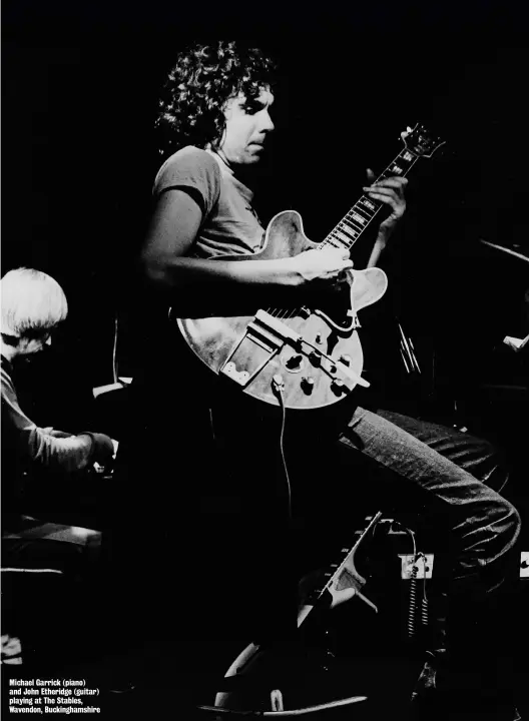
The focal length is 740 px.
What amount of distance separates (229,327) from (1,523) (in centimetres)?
121

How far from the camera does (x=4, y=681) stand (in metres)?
2.96

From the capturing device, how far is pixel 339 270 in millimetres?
2969

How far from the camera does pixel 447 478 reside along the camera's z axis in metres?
2.84

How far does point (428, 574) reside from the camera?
318 centimetres

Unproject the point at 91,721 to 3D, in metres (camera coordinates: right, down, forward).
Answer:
(-0.70, 1.45, 2.98)

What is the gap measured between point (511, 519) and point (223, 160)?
1.82 metres

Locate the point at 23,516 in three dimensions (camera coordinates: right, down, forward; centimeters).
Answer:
(-96, 62, 296)

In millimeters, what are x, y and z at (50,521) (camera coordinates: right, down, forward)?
(-850, 637, 2945)

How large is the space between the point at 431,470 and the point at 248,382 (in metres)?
0.78

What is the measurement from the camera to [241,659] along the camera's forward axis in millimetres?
3006

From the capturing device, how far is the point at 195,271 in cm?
280

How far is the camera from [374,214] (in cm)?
310

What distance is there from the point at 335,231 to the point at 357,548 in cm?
131

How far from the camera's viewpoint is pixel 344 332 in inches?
118

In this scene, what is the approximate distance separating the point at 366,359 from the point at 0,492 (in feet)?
5.24

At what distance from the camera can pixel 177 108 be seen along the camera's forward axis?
10.0ft

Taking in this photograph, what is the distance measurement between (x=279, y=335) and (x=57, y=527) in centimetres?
115
